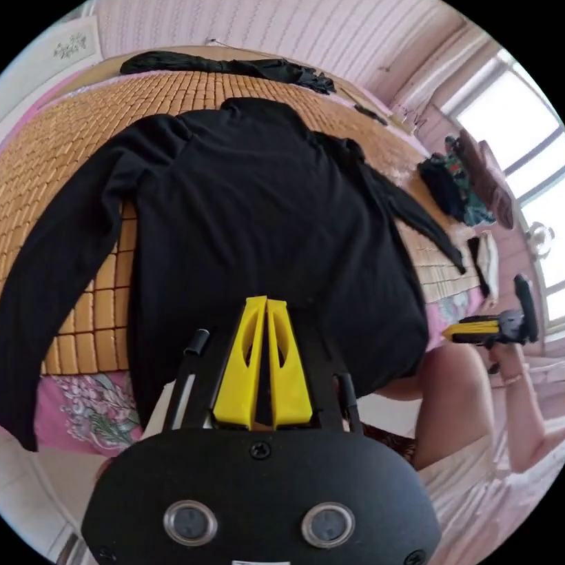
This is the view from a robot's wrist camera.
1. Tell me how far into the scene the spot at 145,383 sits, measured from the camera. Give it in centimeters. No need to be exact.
It's roughly 16 centimetres from the lens.
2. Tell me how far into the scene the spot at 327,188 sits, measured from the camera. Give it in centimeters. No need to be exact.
It's roughly 36 centimetres from the lens.
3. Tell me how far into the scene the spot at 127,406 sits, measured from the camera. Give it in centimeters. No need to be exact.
It's roughly 14 centimetres from the lens.
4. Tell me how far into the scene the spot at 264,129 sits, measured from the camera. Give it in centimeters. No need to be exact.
It's roughly 37 centimetres from the lens.
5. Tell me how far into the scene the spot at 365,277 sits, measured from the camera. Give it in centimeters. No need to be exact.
It's roughly 32 centimetres from the lens.
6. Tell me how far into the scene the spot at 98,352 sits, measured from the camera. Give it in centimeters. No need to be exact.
It's roughly 14 centimetres from the lens.
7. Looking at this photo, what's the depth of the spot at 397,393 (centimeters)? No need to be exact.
Looks like 37 centimetres.
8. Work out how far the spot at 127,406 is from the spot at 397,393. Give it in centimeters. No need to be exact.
roughly 52 centimetres
